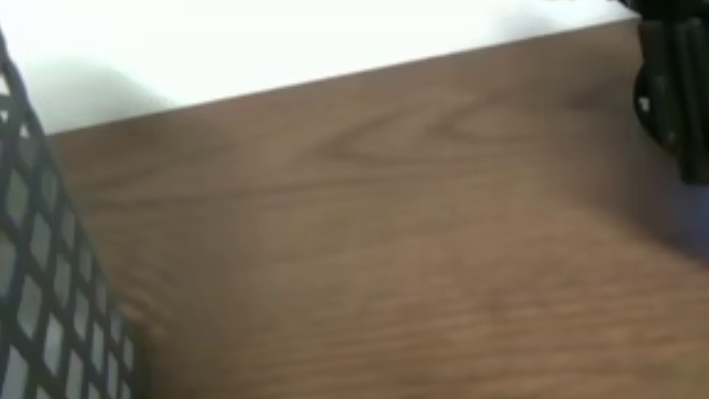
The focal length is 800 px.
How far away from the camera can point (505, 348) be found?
1.455 ft

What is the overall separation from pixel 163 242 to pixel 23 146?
0.767 ft

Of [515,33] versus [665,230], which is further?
[515,33]

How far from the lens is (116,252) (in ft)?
1.886

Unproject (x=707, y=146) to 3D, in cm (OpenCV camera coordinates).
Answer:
(14.7, -2.2, 32.0)

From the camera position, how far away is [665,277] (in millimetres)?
456

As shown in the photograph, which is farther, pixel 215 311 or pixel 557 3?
pixel 557 3

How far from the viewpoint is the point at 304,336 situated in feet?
1.585

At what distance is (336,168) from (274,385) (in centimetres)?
18.8

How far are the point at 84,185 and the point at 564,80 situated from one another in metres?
0.381

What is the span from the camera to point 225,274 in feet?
1.757

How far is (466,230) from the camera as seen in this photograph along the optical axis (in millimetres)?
519

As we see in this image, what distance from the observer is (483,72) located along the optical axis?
0.646m

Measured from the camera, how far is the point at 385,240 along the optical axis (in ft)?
1.731

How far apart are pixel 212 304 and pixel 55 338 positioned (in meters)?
0.191

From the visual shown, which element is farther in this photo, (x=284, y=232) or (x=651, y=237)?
(x=284, y=232)

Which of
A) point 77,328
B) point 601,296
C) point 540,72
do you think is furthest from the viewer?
point 540,72

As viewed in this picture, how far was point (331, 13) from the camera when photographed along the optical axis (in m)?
0.652

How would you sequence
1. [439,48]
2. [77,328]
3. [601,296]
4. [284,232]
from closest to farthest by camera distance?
1. [77,328]
2. [601,296]
3. [284,232]
4. [439,48]

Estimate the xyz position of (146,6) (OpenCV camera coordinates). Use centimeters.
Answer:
(-16.0, -15.0, 64.4)

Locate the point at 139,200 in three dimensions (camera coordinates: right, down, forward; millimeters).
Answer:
(-158, 1, 613)

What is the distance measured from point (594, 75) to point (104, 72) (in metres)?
0.395

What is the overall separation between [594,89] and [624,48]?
2.46 inches
